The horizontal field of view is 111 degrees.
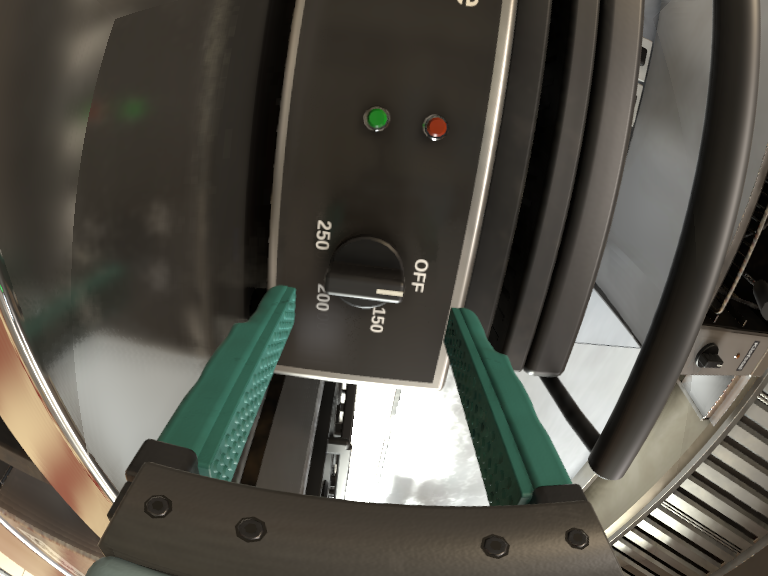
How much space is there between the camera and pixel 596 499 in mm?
1174

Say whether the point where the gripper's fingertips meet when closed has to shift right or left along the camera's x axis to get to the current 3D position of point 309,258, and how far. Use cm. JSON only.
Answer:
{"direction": "left", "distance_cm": 3.5}

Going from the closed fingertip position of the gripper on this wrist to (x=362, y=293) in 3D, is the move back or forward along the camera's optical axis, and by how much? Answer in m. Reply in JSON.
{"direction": "forward", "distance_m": 0.021}

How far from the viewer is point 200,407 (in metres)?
0.084

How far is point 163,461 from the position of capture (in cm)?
6.4

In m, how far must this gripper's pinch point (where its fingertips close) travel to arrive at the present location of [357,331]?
0.065

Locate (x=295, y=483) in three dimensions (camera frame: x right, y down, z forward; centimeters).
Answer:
(-7.0, 15.4, 28.2)

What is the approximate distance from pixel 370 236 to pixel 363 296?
0.109 feet

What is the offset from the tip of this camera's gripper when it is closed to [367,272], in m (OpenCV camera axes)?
(-0.003, -0.019, 0.025)

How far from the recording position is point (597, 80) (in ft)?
0.623

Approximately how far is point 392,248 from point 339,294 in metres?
0.037

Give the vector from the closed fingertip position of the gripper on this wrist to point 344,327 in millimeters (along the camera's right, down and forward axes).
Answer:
(-18, 11, 62)

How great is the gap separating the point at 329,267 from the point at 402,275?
0.036 meters

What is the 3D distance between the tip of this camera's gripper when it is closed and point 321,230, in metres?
0.065

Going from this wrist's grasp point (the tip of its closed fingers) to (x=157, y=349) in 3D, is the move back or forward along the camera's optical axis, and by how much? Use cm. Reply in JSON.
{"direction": "back", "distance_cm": 3.7}

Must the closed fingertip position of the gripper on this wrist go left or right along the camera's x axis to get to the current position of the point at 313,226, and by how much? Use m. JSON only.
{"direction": "left", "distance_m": 0.032}

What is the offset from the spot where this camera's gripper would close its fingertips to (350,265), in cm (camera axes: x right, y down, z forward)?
(-1.2, -2.3, 3.1)

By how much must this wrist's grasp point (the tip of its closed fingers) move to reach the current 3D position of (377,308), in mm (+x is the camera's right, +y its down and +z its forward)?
(2, 0, 58)

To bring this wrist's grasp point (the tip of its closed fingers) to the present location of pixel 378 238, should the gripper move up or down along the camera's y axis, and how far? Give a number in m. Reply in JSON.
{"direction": "up", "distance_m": 0.037}

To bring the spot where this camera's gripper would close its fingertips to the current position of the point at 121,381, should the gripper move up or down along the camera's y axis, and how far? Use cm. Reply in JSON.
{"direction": "down", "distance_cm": 1.8}
